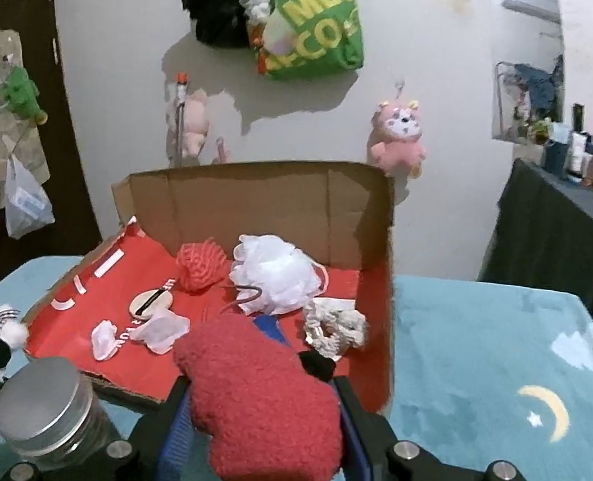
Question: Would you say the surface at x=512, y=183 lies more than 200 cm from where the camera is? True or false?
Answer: False.

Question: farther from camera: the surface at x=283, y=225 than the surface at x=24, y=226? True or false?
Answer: False.

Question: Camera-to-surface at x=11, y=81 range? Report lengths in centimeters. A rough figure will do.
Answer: 88 cm.

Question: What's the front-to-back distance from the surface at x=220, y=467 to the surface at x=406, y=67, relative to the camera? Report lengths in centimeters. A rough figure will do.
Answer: 91 cm.

